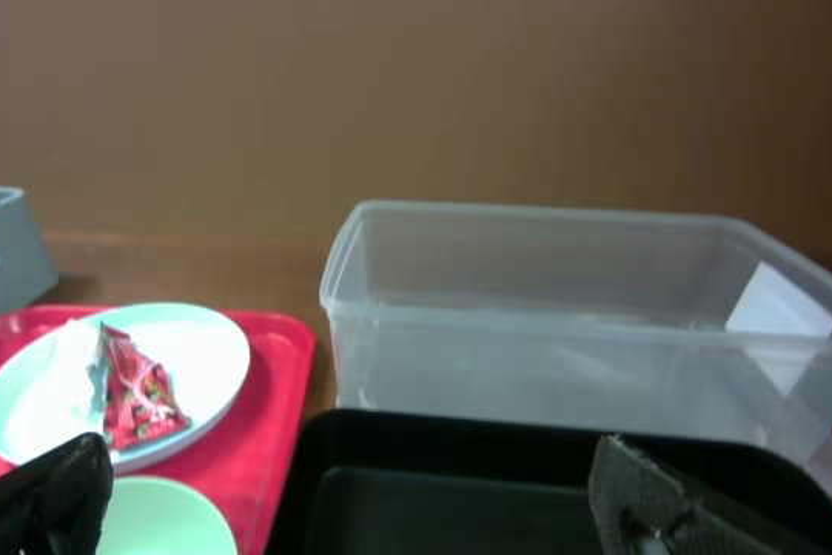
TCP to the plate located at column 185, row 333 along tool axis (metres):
0.294
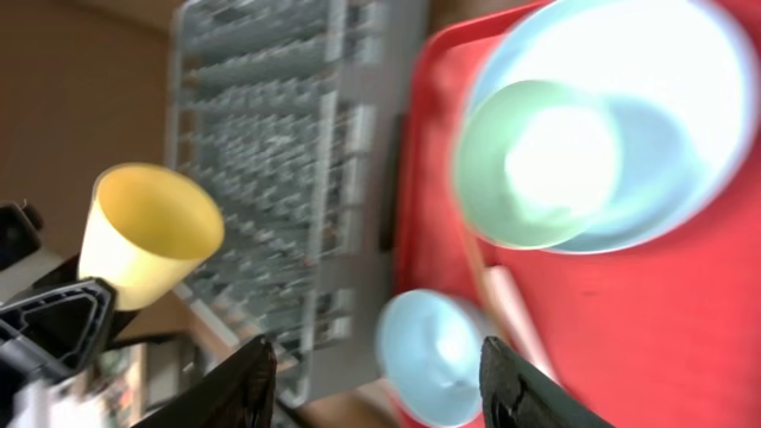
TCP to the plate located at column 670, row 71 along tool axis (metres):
0.187
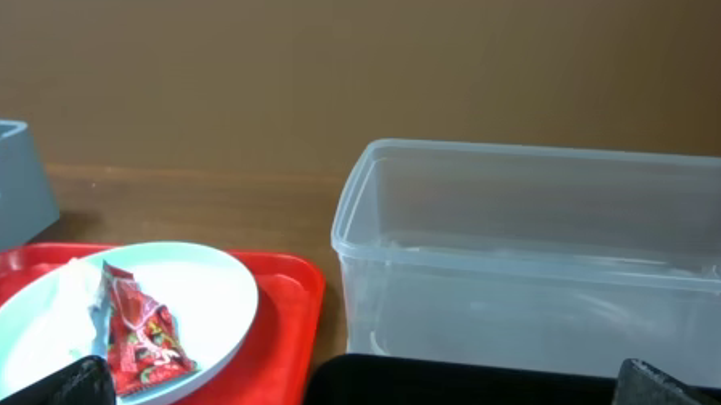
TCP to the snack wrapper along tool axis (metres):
0.190
